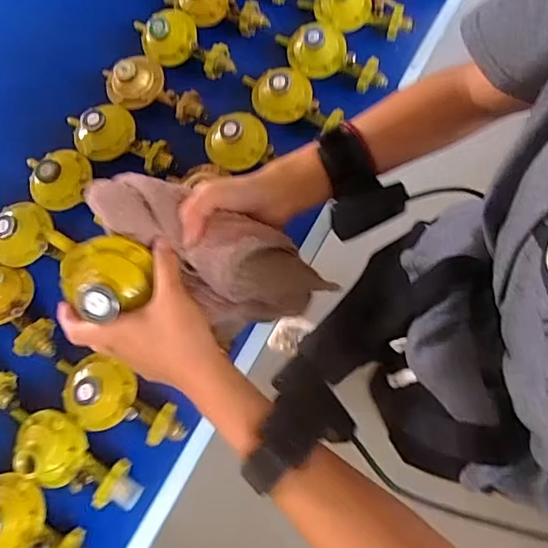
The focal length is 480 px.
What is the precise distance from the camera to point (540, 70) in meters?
0.287

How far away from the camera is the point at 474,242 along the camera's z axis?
45.8cm

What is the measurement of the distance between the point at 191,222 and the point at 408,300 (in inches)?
10.14

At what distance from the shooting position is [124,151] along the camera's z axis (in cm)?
64.3

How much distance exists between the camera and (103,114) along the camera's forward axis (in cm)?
62.4

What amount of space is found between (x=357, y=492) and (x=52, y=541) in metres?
0.405

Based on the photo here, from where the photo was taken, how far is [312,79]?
65.2 cm

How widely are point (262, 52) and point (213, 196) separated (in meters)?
0.399

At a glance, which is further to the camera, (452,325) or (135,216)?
(452,325)

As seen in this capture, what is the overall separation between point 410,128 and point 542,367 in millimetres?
216

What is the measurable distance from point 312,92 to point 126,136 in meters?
0.265

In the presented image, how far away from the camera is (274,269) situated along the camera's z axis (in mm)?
415

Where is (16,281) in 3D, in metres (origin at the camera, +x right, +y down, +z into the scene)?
(-0.324, 0.004, 0.626)

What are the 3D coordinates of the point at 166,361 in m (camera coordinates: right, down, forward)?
(-0.076, 0.059, 0.361)

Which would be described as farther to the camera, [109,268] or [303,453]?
[109,268]

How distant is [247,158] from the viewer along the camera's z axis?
62.8 cm

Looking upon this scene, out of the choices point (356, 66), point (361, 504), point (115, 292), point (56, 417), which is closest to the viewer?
point (361, 504)

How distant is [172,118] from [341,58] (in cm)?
25.6

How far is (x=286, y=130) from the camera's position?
0.650m

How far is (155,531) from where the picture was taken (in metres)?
0.590

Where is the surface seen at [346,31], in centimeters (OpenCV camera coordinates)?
(10.8, -36.2, 66.6)

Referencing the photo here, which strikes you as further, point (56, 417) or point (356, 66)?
point (356, 66)

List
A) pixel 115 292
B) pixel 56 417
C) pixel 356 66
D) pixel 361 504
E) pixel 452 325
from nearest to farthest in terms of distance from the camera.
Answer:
pixel 361 504 → pixel 115 292 → pixel 452 325 → pixel 56 417 → pixel 356 66
